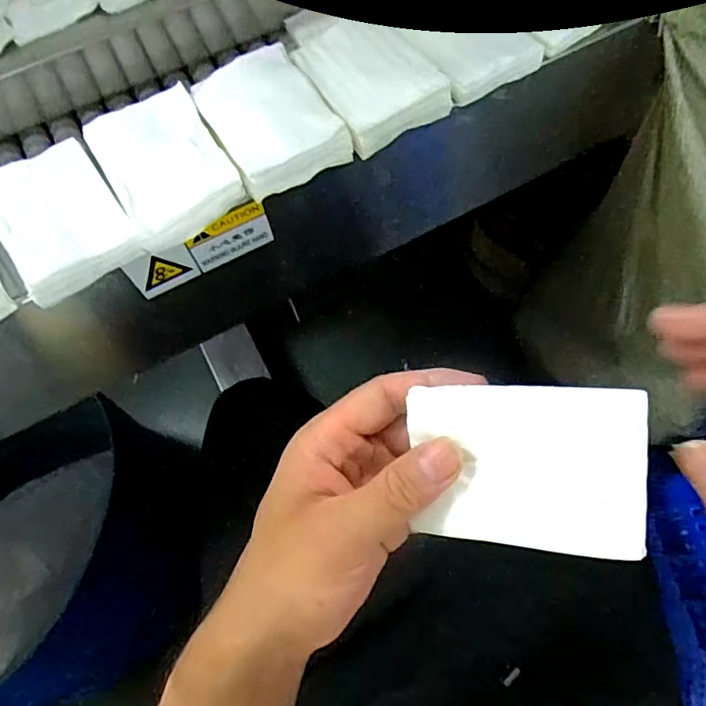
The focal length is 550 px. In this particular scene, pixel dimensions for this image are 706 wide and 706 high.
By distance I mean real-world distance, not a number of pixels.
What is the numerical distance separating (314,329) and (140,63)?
0.702m

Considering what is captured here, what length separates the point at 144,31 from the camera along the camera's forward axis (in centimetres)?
51.4

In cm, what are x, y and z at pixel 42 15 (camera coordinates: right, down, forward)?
(-24.0, -26.2, 42.6)

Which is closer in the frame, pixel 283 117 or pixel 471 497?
pixel 471 497

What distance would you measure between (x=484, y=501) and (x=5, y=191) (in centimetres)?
34.6

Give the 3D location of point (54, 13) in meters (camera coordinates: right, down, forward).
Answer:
(-0.233, -0.265, 0.430)

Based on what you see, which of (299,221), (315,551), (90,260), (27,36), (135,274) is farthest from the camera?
(299,221)

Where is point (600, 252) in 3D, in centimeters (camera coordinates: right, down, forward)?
(28.5, -11.6, 63.5)

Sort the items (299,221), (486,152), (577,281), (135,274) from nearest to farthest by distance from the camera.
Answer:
1. (135,274)
2. (577,281)
3. (486,152)
4. (299,221)

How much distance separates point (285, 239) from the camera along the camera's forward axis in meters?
1.076

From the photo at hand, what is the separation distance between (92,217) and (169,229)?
49 millimetres

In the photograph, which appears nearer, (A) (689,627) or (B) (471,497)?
(B) (471,497)

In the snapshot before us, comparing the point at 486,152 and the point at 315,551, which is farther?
the point at 486,152

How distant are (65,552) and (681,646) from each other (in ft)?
2.838

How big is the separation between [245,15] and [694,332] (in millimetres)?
491

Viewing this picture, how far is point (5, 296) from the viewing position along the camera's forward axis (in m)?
0.336

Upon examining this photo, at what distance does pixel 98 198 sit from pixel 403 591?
0.403 meters

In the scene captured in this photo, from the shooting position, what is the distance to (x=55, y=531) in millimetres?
760

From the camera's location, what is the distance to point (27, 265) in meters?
0.318

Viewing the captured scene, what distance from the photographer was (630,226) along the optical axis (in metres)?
0.560

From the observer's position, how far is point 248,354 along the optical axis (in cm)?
117.9

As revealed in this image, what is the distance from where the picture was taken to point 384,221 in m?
1.068

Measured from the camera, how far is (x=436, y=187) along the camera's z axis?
101.0cm
